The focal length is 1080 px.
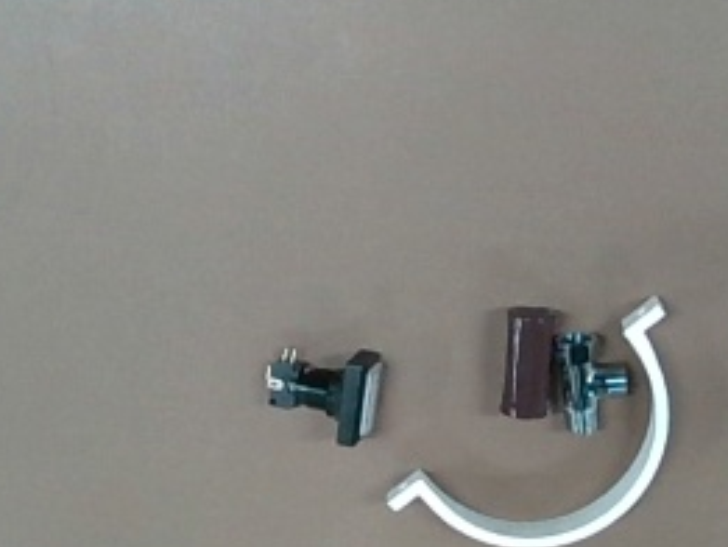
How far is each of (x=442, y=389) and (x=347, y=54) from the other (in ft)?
0.667

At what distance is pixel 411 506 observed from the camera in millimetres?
663

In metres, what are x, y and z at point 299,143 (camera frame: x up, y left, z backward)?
(0.075, 0.036, -0.629)

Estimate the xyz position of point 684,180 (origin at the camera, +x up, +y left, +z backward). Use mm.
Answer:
(54, -184, -608)

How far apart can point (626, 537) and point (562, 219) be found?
0.202 metres

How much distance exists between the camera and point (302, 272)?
64.3cm

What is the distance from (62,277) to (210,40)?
6.56 inches

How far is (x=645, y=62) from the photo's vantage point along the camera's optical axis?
23.55 inches

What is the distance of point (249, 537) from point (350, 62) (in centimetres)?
29.6

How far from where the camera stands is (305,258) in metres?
0.641

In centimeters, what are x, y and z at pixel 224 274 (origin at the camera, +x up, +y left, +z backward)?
(-0.1, 8.1, -64.8)

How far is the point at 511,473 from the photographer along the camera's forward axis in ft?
2.139

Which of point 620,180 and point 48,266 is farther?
point 48,266

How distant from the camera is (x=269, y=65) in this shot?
2.042 feet

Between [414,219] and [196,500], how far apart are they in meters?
0.222

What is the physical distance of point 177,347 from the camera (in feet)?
2.164

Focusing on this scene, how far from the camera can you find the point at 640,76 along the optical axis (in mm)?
600

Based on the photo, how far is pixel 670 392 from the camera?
0.632 metres

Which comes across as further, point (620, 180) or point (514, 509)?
point (514, 509)

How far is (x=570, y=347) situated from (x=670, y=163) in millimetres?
120
